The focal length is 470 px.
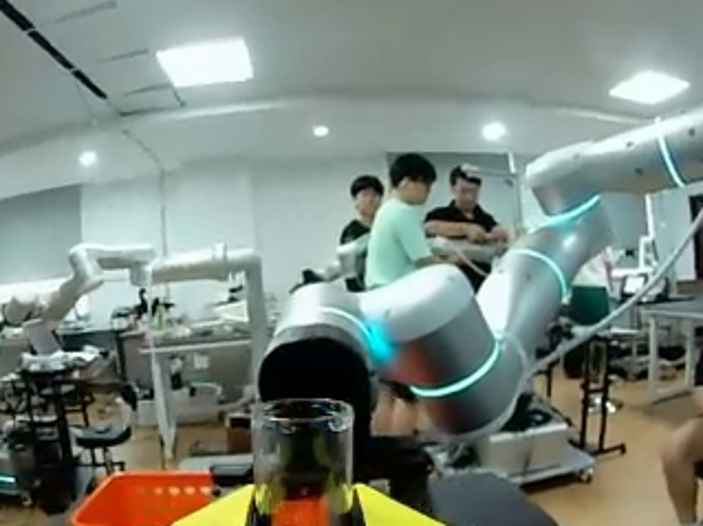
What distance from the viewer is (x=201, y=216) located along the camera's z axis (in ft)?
16.887

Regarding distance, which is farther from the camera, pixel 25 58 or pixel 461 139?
pixel 461 139

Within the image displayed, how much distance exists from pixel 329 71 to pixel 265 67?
497mm

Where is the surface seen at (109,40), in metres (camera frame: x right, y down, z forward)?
(-1.407, -1.401, 2.332)

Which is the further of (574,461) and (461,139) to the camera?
(461,139)

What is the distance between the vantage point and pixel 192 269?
1.863m

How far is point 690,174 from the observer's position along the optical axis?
0.504 metres

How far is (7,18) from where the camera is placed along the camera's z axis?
172.3cm

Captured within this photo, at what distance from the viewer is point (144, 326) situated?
3722 millimetres

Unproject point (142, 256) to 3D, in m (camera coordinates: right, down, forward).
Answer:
(-0.850, -0.040, 1.781)

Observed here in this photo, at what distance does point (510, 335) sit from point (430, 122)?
4.245 meters

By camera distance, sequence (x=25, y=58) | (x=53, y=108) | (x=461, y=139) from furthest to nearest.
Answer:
(x=461, y=139), (x=53, y=108), (x=25, y=58)

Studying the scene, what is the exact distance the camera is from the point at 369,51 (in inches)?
121.86

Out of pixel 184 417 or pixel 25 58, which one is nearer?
pixel 25 58

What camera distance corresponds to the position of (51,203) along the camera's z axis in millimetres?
4905

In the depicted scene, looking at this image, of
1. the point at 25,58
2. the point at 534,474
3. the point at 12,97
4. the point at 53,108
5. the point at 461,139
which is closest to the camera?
the point at 534,474

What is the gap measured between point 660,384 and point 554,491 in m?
2.321

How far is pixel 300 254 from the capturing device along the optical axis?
527.1cm

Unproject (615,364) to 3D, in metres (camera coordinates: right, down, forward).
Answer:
(2.617, 0.908, 3.994)

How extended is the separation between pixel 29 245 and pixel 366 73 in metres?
4.480

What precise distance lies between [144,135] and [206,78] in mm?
1193

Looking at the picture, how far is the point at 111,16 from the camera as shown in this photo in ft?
6.828

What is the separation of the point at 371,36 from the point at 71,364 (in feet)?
8.708
